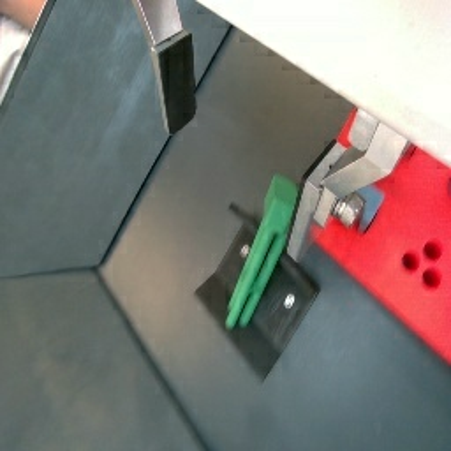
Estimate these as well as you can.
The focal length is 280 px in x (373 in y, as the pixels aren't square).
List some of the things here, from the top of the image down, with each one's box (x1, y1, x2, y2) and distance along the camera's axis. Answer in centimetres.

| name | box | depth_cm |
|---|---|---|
| red perforated board | [314, 146, 451, 365] | 28.0 |
| green clothespin | [226, 174, 298, 329] | 31.6 |
| black metal bracket | [196, 204, 319, 377] | 34.5 |

